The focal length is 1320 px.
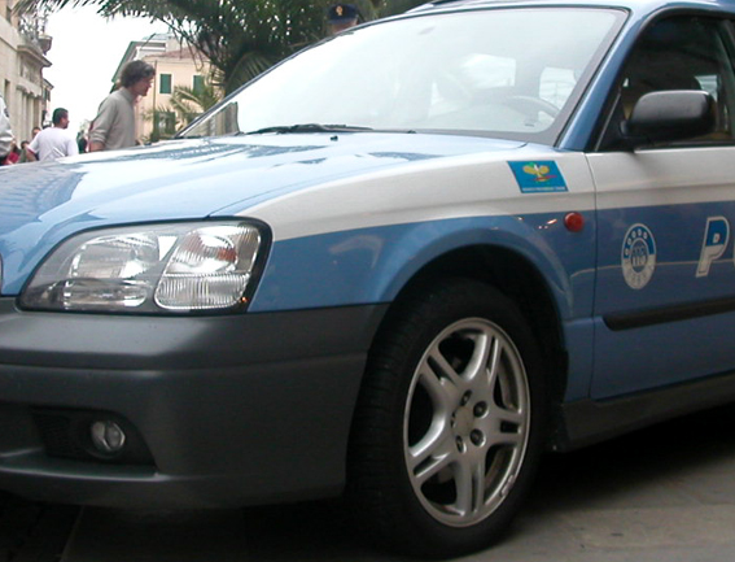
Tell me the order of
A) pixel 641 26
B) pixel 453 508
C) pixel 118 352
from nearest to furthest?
pixel 118 352, pixel 453 508, pixel 641 26

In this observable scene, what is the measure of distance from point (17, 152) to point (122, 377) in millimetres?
29281

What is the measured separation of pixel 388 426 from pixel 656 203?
51.7 inches

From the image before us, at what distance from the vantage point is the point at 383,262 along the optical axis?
10.5ft

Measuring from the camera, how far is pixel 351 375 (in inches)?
123

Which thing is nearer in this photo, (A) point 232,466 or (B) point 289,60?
(A) point 232,466

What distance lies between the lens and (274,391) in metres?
3.00

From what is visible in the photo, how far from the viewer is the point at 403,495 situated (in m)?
3.25

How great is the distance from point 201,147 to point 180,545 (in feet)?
3.96

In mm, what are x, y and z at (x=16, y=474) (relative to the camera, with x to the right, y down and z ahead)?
(-788, 432, 3013)

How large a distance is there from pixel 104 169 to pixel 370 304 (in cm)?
93

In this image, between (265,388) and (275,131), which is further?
(275,131)

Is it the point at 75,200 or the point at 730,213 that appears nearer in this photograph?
the point at 75,200

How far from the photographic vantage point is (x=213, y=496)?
2.97m

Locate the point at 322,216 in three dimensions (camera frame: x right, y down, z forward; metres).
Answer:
(-0.11, -0.15, 3.11)

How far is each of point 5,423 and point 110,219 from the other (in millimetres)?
517

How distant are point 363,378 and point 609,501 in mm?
1226

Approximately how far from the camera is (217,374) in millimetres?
2923

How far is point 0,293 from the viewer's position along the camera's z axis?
3.05 metres

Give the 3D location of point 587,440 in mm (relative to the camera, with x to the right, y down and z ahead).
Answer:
(639, 462, 3836)

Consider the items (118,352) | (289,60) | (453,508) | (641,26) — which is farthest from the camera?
(289,60)

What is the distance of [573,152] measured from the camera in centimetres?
382

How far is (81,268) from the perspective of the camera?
301 cm
